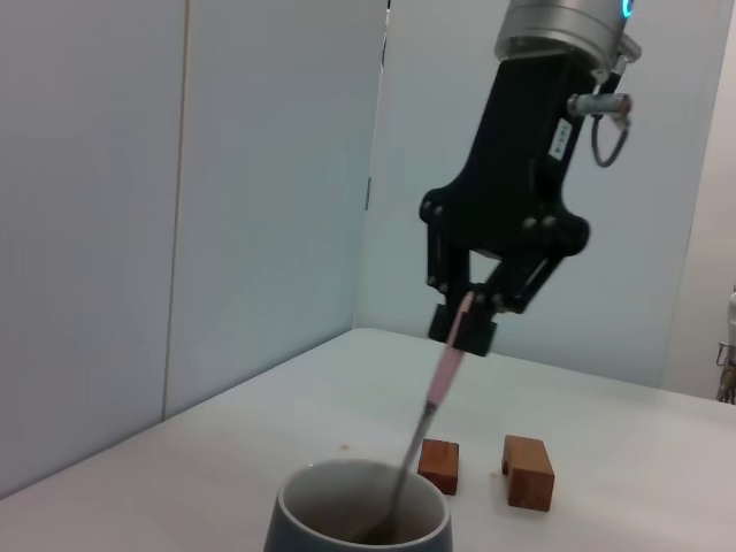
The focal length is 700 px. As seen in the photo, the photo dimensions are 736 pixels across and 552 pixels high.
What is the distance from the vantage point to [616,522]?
1.639ft

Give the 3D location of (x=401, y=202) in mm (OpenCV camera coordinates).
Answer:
(55, -100, 917)

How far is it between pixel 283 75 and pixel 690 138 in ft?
1.557

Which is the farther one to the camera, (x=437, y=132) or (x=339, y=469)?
(x=437, y=132)

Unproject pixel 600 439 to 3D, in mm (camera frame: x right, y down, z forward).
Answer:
(221, 148, 647)

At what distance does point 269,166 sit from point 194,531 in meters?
0.357

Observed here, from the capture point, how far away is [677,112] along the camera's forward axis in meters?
0.810

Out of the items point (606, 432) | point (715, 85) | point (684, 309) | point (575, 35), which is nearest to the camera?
point (575, 35)

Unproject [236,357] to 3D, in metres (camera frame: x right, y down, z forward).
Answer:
(-0.121, 0.076, 0.685)

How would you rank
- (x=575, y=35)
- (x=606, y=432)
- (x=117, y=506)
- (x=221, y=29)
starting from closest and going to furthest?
(x=575, y=35), (x=117, y=506), (x=221, y=29), (x=606, y=432)

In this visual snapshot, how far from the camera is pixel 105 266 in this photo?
497mm

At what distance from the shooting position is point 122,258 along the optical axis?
1.677 ft

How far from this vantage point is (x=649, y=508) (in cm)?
52.4

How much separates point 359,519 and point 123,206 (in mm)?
285

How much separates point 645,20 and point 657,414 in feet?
1.450

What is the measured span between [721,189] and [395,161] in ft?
6.011

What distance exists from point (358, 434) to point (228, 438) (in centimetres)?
11.1

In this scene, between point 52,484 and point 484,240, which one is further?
point 52,484

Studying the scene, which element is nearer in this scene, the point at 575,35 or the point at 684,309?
the point at 575,35

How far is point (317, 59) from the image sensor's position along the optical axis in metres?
0.728

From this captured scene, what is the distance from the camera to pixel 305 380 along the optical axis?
725mm

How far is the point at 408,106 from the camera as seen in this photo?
0.894 meters

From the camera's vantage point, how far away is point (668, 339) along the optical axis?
0.848m
